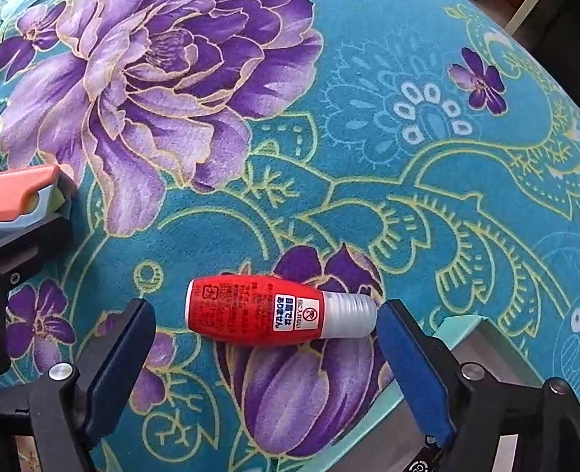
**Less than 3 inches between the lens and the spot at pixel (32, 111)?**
No

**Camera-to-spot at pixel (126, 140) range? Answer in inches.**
5.9

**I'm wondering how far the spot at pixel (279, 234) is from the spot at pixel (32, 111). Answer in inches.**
6.5

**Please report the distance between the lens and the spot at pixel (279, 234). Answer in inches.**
5.8

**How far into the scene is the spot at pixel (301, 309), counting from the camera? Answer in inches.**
4.9

